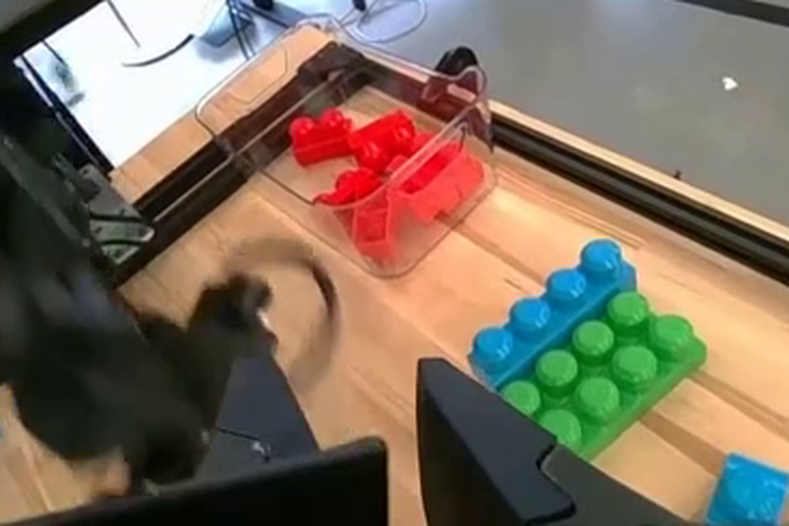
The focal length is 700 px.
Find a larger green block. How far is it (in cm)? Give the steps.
Position in the image: (601, 378)
Endpoints: (573, 333), (641, 412)
Apparent size = √((641 − 573)² + (412 − 333)²) = 104 px
Physical size ≈ 6.4 cm
Distance from the camera = focal length × physical size / apparent size = 700 × 6.4 / 104 = 43.1 cm
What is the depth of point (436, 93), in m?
0.686
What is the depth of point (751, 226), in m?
0.490
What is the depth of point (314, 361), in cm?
56.3
